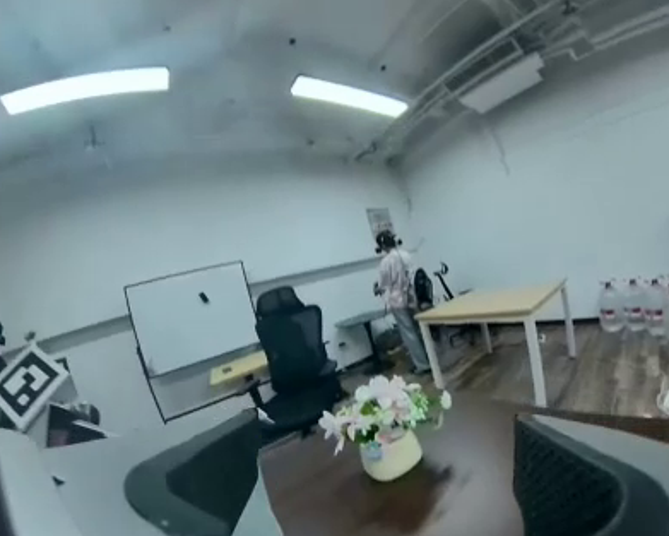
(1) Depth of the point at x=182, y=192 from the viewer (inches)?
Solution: The camera is 111.3 inches from the point at x=182, y=192.
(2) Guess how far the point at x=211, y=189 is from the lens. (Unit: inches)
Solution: Somewhere near 117.2 inches.
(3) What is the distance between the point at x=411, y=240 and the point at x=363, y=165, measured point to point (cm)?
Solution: My estimate is 145.8 centimeters.
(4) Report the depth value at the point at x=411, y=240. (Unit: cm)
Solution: Roughly 419.5 centimeters from the viewpoint.
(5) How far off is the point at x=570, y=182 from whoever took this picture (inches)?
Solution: I'd say 81.0 inches.
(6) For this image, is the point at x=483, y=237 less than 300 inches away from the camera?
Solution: yep
